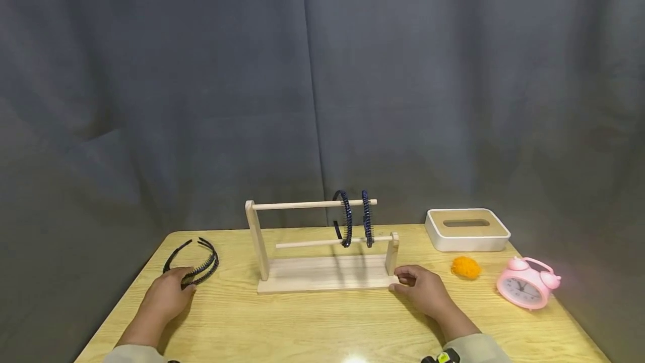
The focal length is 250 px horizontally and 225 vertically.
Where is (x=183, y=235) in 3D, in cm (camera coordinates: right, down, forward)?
(-42.0, 18.2, 77.6)

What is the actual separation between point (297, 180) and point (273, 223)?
193 mm

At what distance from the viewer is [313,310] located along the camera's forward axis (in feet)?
1.823

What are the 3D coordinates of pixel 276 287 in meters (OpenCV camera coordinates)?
(-0.106, 0.278, 0.604)

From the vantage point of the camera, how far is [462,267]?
58.8 centimetres

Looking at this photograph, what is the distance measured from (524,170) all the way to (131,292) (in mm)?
988

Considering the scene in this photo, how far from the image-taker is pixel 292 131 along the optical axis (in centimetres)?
59.3

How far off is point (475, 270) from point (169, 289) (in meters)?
0.676

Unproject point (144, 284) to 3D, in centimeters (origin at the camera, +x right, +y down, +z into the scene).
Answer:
(-43.8, 28.0, 62.9)

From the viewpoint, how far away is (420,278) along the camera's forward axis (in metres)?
0.535

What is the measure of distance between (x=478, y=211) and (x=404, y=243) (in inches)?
8.83

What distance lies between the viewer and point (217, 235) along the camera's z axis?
2.529 ft

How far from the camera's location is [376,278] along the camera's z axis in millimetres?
605

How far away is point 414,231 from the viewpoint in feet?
2.432

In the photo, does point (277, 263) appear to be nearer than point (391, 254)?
No

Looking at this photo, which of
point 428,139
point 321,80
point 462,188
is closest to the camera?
point 321,80

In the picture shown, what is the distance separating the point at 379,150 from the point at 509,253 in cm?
45.4

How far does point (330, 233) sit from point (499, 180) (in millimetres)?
468

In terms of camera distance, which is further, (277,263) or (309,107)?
(277,263)

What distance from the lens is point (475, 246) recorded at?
2.132 ft

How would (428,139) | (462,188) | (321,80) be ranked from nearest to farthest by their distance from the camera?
(321,80)
(428,139)
(462,188)

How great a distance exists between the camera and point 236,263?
67.3cm
